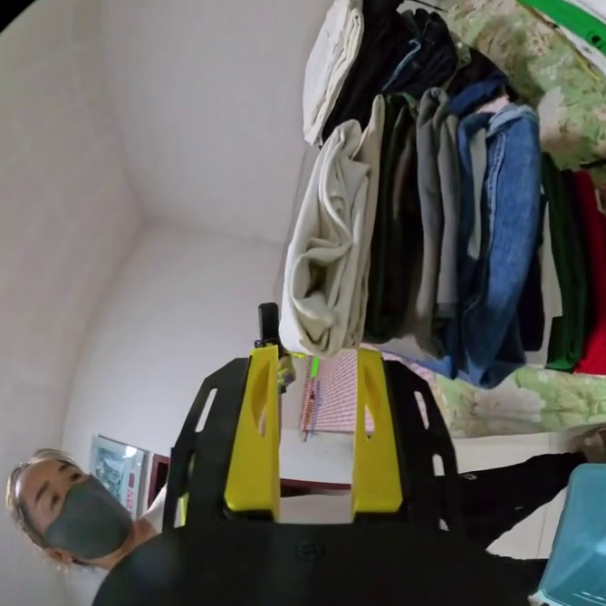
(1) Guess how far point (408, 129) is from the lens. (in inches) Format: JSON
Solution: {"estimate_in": 6.6}
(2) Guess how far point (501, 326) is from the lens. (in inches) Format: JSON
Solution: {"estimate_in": 4.8}
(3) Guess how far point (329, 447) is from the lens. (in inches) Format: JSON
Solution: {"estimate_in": 72.3}
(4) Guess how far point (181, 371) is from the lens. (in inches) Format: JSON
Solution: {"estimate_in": 74.9}
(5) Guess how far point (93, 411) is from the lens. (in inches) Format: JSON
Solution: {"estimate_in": 64.3}
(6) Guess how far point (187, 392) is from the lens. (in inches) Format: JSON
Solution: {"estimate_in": 72.4}
